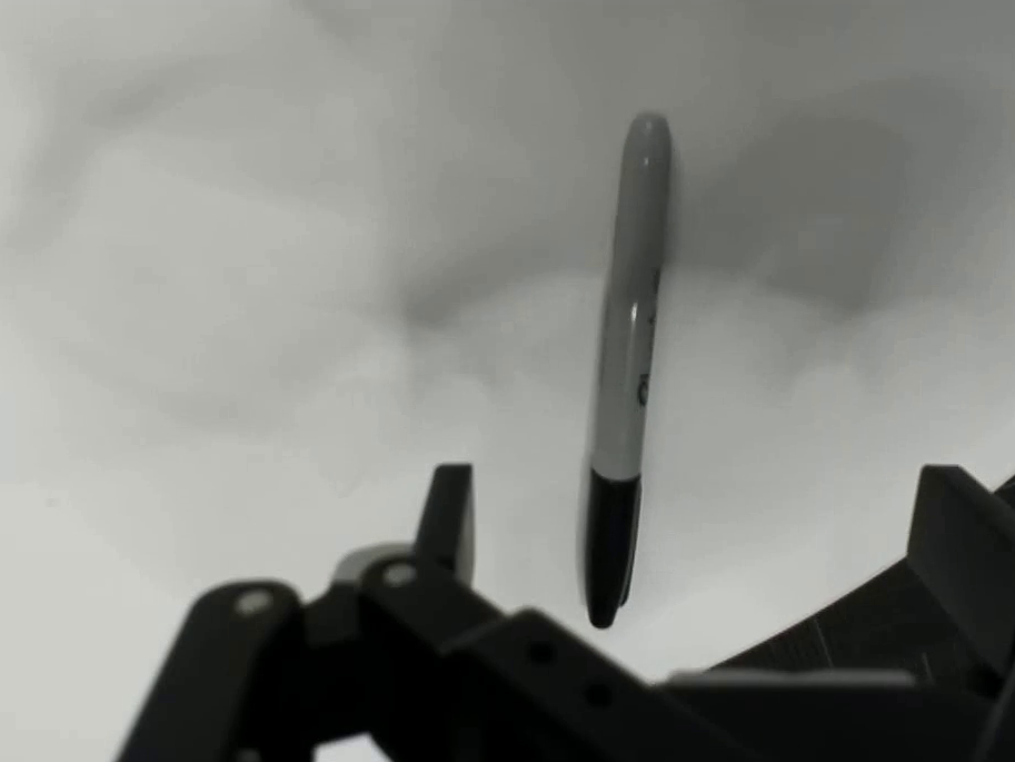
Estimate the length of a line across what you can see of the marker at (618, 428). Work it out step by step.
Actual size ≈ 13.5 cm
Opposite edges: (599, 626), (650, 114)
Size in the image = √((650 - 599)² + (626 - 114)²) = 515 px
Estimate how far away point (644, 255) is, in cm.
18.9
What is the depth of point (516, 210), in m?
0.186
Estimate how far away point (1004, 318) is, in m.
0.202
